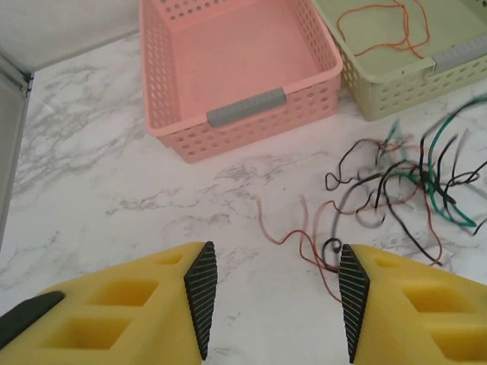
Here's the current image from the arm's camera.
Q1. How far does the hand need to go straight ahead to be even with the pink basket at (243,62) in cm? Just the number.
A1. 41.0

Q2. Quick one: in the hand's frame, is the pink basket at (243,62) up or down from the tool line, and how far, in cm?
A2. down: 4.4

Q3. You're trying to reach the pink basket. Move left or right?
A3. left

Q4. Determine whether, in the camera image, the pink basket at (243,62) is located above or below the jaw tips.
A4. above

